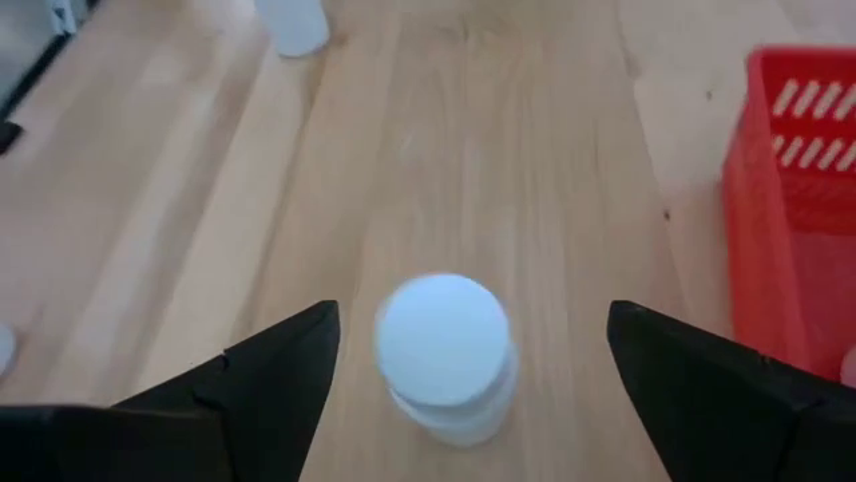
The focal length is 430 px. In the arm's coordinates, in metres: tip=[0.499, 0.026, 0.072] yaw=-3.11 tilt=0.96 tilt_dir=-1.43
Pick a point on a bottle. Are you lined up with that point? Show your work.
Bottle: at (444, 351)
Where the gripper would land, going straight down: (473, 324)
Error right in the image ≈ -0.008 m
Error up in the image ≈ -0.006 m
Image right, in the arm's axes = (cos(yaw), sin(yaw)) = (cos(-3.11), sin(-3.11)) = (-1.000, -0.032)
Image up, in the arm's axes = (-sin(yaw), cos(yaw)) = (0.032, -1.000)
Move = error right × image right + error up × image up = -0.008 × (-1.000, -0.032) + (-0.006) × (0.032, -1.000) = (0.008, 0.006) m
New position = tip + move = (0.499, 0.026) + (0.008, 0.006) = (0.507, 0.032) m
Length of the move = √(0.008² + 0.006²) = 0.010 m
Lined up (within 0.02 m)? 0.010 < 0.02, so yes
